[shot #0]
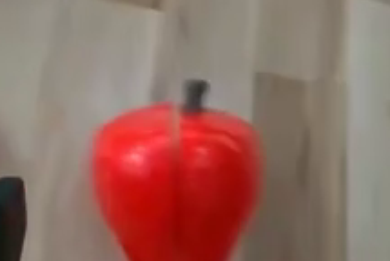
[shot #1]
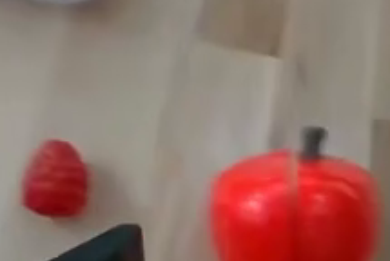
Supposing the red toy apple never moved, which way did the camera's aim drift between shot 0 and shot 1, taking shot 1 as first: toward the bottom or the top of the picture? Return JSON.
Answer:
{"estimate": "the bottom"}
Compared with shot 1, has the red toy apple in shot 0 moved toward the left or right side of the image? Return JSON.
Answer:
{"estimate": "left"}
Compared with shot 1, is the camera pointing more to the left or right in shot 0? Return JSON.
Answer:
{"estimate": "right"}
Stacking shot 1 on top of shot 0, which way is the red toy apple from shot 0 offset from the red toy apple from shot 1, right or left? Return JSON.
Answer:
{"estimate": "left"}
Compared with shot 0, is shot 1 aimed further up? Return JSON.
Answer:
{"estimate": "yes"}
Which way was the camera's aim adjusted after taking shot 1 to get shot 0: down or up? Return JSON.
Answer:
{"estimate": "down"}
